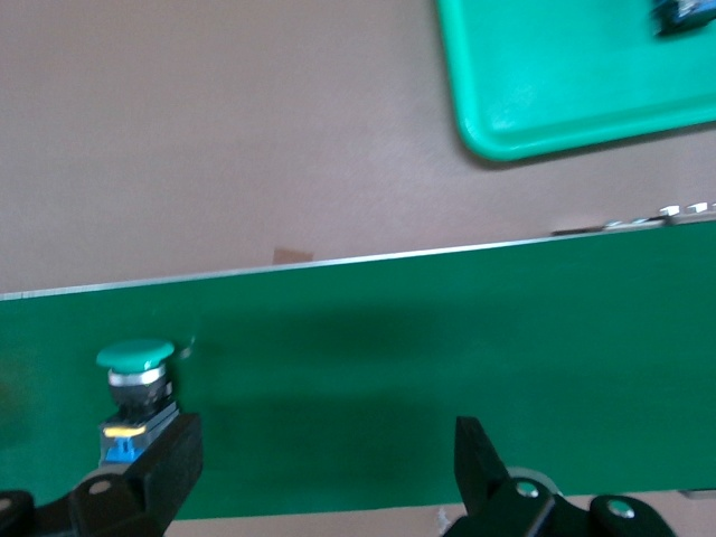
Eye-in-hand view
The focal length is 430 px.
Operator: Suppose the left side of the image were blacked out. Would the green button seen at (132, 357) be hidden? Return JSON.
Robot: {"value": "yes"}
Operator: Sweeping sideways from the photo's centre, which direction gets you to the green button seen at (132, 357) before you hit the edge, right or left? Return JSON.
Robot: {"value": "left"}
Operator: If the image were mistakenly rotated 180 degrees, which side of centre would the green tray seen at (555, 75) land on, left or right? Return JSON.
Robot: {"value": "left"}
